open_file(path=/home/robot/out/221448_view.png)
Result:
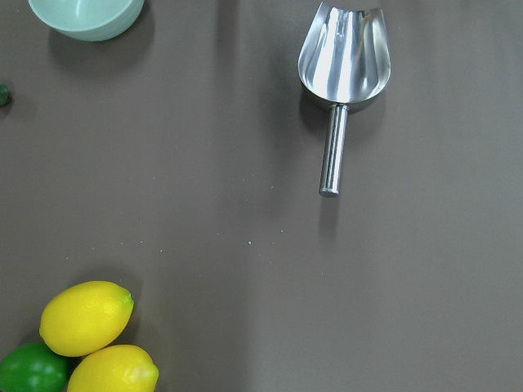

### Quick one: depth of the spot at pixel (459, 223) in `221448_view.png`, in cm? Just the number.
39.7

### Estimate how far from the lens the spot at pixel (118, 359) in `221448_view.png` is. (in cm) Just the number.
34.9

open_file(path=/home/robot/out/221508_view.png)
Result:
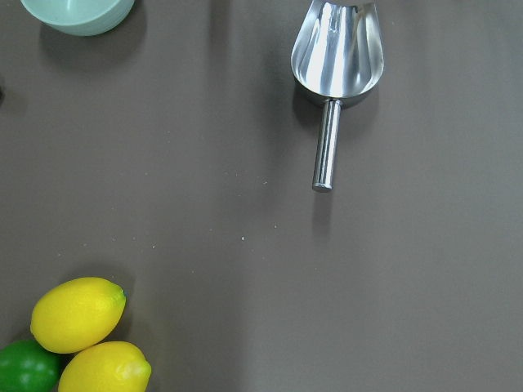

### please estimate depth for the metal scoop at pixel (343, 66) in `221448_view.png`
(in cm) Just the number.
41.9

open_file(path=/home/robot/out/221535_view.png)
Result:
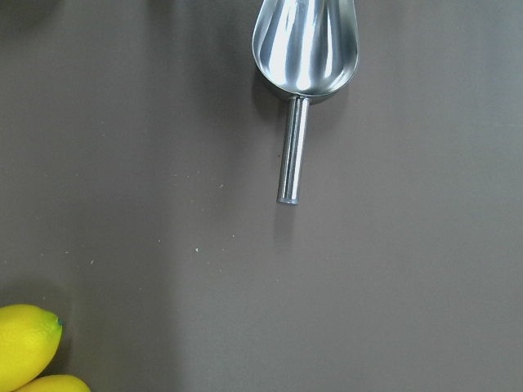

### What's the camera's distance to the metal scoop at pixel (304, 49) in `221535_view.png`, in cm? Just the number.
35.8

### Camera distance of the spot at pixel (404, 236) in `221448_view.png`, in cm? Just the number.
39.8

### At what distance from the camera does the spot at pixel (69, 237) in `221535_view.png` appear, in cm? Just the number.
35.3

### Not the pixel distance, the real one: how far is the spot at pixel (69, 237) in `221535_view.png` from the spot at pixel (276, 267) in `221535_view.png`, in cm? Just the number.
19.8

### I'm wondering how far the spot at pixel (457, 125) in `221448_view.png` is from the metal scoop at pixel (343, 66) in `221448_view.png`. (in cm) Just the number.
14.1

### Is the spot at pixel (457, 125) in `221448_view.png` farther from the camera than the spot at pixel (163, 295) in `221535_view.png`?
yes

